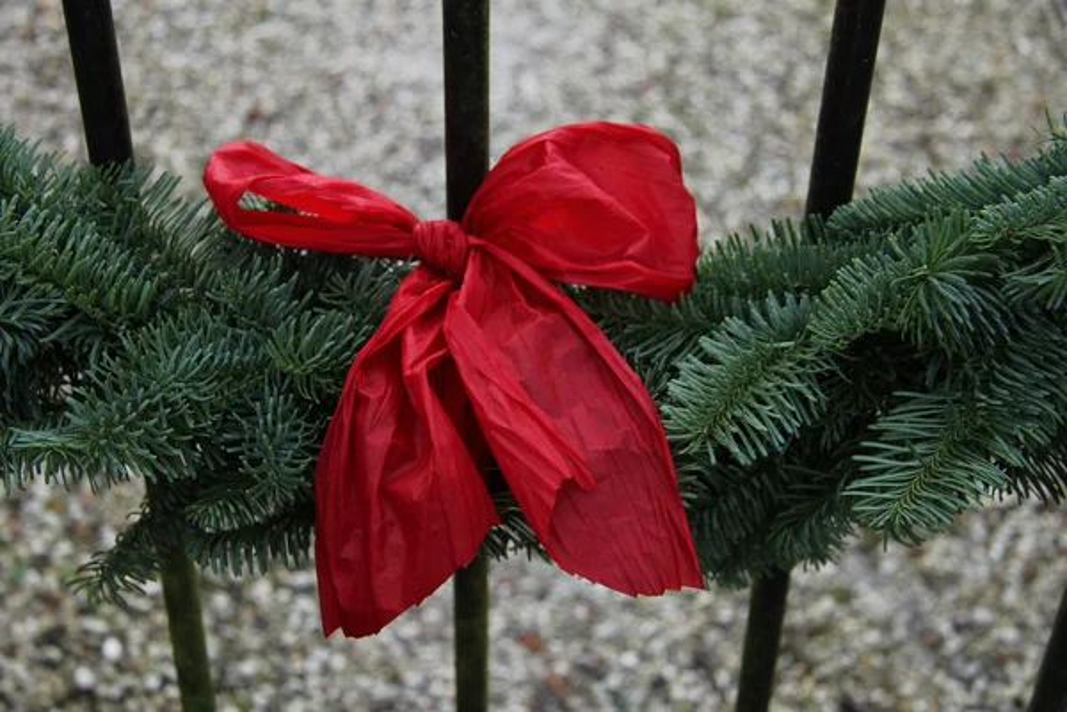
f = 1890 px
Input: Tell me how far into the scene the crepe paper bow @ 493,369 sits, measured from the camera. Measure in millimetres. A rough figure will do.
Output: 732 mm
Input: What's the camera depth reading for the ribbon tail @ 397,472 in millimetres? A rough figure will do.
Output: 738 mm
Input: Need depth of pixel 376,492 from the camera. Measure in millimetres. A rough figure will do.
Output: 731 mm
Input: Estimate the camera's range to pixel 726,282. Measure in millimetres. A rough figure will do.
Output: 781 mm
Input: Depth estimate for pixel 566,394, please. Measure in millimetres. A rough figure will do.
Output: 747 mm
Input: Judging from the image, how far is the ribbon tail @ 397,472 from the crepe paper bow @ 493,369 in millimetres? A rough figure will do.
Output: 56 mm
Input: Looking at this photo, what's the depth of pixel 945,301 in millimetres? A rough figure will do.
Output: 703 mm
